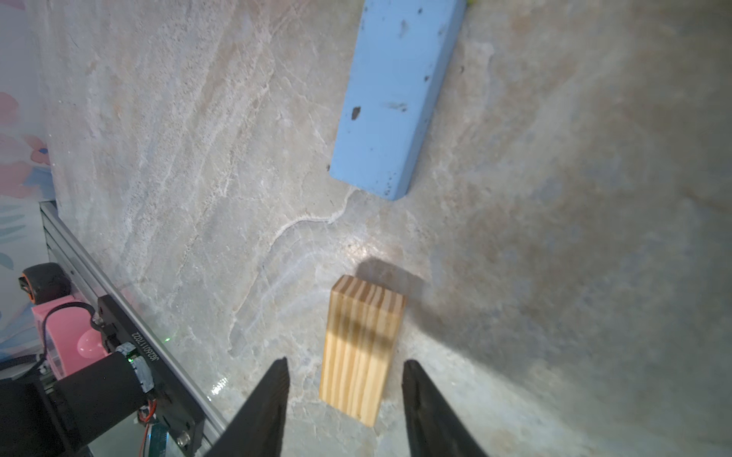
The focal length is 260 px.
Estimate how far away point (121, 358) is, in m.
0.26
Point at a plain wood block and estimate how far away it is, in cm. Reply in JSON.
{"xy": [367, 308], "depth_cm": 10.2}
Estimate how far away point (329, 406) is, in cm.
15.1
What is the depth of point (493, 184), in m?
0.09
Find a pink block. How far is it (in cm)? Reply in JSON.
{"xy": [77, 349], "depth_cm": 29.5}
